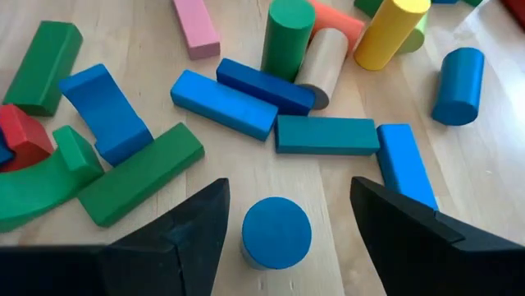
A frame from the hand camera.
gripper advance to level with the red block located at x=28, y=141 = 4.3 centimetres
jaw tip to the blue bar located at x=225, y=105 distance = 9.6 centimetres
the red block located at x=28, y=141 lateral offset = Left: 14.0 centimetres
